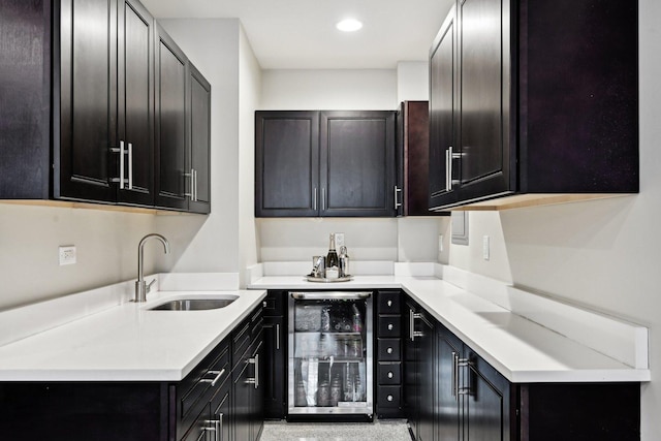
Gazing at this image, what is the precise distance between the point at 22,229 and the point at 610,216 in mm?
2074

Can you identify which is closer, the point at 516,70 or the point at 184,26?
the point at 516,70

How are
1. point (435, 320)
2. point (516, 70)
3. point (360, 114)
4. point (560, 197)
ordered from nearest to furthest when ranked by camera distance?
point (516, 70) → point (560, 197) → point (435, 320) → point (360, 114)

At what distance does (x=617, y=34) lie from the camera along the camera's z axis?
1.41m

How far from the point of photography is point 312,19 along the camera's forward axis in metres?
3.14

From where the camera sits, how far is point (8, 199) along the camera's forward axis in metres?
1.43

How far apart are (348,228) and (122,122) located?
2520 mm

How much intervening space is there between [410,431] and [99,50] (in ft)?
9.18

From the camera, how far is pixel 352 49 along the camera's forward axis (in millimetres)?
3682

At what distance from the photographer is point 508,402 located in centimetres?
139

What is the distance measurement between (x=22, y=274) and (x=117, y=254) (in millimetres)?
804

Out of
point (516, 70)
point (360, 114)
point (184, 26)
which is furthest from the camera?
point (360, 114)

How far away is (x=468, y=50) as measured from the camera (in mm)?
1897

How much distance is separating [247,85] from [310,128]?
60 centimetres

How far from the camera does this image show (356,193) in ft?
12.6

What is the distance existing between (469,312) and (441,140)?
0.82 m

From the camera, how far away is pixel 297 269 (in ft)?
13.4

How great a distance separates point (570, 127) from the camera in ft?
4.58

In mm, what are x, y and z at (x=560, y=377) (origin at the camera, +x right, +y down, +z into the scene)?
(625, 427, 1335)

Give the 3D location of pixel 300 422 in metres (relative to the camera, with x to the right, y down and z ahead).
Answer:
(-0.21, 1.40, 3.40)

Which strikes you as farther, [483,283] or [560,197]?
[483,283]

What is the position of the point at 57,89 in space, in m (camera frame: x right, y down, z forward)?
(-0.79, -0.38, 1.43)

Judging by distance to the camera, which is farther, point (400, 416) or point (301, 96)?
point (301, 96)
